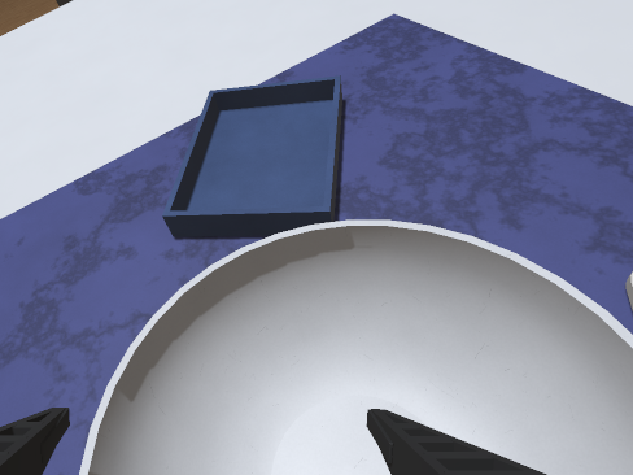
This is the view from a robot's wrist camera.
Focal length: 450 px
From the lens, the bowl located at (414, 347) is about 7.3 in away.
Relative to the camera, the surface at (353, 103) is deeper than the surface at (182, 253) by 2.8 in.
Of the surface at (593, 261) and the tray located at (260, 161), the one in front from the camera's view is the surface at (593, 261).
